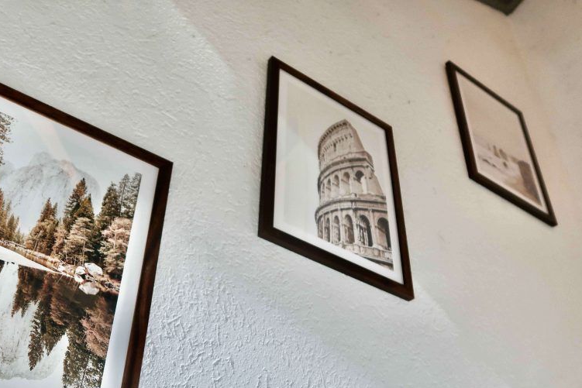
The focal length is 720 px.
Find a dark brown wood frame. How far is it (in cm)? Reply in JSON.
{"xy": [270, 193], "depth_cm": 110.2}
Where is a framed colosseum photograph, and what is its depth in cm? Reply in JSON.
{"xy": [332, 183], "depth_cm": 120.0}
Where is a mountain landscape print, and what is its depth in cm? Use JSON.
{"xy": [6, 266], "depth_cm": 83.5}
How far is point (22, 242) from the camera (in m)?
0.857
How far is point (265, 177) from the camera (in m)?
1.117
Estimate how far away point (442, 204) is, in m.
1.397
